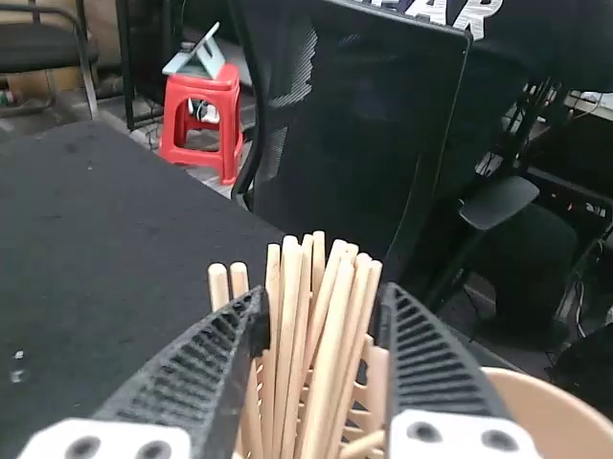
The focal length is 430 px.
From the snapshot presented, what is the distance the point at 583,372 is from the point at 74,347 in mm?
1089

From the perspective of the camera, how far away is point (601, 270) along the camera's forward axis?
49.42 inches

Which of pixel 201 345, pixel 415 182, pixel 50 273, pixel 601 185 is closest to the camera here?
pixel 201 345

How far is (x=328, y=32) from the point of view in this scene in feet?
1.881

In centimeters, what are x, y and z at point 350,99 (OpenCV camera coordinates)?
(6.9, -17.3, 60.9)

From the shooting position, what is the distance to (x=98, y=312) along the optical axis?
1.152ft

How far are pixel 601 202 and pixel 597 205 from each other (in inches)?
0.43

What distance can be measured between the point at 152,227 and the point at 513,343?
105.3 centimetres

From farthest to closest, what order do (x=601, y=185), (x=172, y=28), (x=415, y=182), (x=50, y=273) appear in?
1. (x=172, y=28)
2. (x=601, y=185)
3. (x=415, y=182)
4. (x=50, y=273)

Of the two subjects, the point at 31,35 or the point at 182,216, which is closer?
the point at 182,216

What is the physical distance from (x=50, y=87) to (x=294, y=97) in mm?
1193

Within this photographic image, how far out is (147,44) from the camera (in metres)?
1.426

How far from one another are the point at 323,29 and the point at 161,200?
311 millimetres

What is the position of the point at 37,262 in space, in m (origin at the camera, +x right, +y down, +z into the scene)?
(-0.230, 0.035, 0.382)

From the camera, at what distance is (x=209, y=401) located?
0.085m

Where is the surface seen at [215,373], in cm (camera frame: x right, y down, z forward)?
(-1.8, 3.2, 9.3)

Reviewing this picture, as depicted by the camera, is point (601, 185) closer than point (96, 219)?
No

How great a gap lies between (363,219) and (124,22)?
105.6 cm

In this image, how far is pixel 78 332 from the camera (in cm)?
33.5

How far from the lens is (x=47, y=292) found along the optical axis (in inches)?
14.14

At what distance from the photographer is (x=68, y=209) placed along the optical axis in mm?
436

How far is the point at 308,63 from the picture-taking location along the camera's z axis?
2.026 feet

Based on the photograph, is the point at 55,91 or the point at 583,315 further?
the point at 55,91
